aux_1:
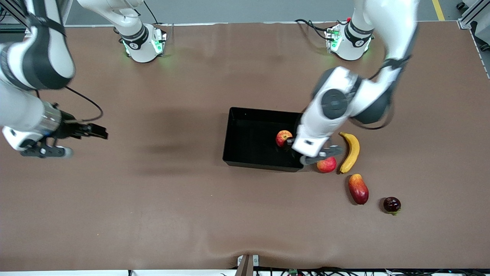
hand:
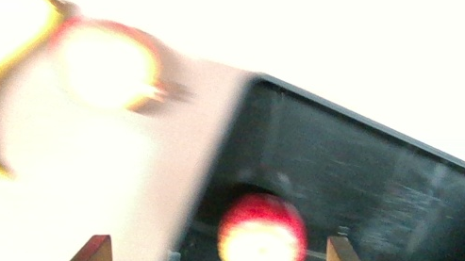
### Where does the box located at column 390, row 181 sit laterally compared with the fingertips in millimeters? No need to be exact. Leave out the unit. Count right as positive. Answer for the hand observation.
+156

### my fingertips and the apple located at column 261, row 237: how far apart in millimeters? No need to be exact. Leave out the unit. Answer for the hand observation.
149

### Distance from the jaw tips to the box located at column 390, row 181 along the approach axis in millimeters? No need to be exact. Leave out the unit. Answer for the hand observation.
195

